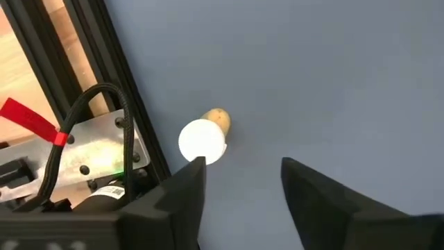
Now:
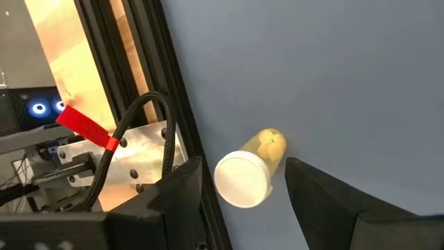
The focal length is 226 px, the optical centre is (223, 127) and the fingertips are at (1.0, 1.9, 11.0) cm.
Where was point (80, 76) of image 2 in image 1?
[4, 73]
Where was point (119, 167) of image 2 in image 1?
[67, 165]
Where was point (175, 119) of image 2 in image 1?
[130, 107]
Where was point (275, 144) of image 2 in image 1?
[222, 119]
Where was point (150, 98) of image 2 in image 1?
[101, 90]
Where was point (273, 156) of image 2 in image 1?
[223, 126]
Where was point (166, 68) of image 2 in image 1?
[114, 60]
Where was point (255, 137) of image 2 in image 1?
[204, 116]
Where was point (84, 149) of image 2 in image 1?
[15, 155]
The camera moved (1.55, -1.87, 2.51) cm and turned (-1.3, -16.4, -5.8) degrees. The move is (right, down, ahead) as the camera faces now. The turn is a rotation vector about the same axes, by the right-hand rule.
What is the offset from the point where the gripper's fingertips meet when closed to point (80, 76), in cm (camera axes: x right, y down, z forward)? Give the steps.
Match in image 1: (4, 73)
Lens distortion: small
With the camera's turn undone = (4, 73) rotated by (1.3, 16.4, 5.8) degrees = (109, 63)
Disparity in x = 109 - 80 = 29 px
Pixels from centre = 109 - 223 = -114 px
Depth = (focal length · move right - pixels from centre · move ahead) / disparity = (226 · 1.55 - (-114) · 2.51) / 29 = (350.3 - (-286.14)) / 29 = 636.44 / 29 = 21.9 cm
Right of the camera ≈ -14.1 cm
Down from the camera ≈ -5.0 cm
From the fingertips = (right, down, depth) - fingertips = (-14.1, -5.0, 21.9) - (1.0, 1.9, 11.0) = (-15.1, -6.9, 10.9) cm
Between the fingers? no
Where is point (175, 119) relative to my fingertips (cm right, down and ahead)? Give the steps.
Match in image 1: (130, 107)
Lens distortion: small
With the camera's turn undone = (130, 107) rotated by (1.3, 16.4, 5.8) degrees = (202, 98)
Disparity in x = 202 - 175 = 27 px
Pixels from centre = 202 - 223 = -21 px
Depth = (focal length · move right - pixels from centre · move ahead) / disparity = (226 · 1.55 - (-21) · 2.51) / 27 = (350.3 - (-52.71)) / 27 = 403.01 / 27 = 14.9 cm
Right of the camera = (x - centre x) · depth / focal length = (175 - 223) · 14.9 / 226 = -3.2 cm
Down from the camera = (y - centre y) · depth / focal length = (119 - 127) · 14.9 / 226 = -0.5 cm
From the fingertips = (right, down, depth) - fingertips = (-3.2, -0.5, 14.9) - (1.0, 1.9, 11.0) = (-4.2, -2.4, 3.9) cm
Between the fingers? no
